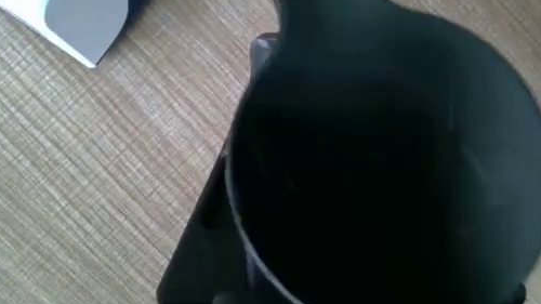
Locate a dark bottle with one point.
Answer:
[391, 171]

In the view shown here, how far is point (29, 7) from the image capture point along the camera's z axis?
0.118 metres

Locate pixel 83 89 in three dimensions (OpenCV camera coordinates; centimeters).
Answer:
(-8.8, -3.0, 16.7)

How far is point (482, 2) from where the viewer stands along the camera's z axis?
0.180 meters

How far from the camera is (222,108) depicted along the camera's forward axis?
170 millimetres

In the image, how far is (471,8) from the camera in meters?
0.179

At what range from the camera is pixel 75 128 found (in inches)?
6.57

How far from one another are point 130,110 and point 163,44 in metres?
0.035

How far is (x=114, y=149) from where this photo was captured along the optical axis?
0.551 feet

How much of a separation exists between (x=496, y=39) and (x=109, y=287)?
0.230 metres

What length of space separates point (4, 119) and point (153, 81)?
0.228 ft

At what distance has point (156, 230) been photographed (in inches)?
6.67

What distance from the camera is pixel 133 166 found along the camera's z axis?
16.9 cm

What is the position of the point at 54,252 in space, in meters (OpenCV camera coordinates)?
(-0.099, 0.046, 0.167)

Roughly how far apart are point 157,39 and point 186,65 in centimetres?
1.8
